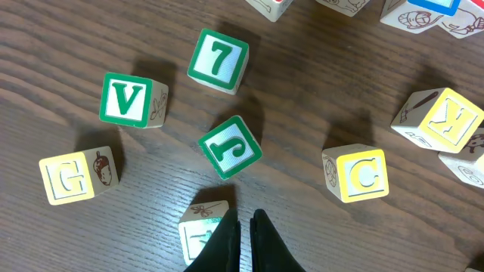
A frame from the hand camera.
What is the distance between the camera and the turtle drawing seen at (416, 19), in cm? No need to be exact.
About 15 centimeters
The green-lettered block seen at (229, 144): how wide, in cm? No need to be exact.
About 3 centimeters
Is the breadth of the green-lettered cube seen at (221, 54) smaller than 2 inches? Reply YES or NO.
YES
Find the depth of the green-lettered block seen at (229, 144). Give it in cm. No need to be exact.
About 15 centimeters
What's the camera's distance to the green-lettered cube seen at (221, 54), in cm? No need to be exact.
About 15 centimeters
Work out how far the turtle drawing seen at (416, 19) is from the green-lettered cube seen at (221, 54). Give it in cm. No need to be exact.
About 13 centimeters
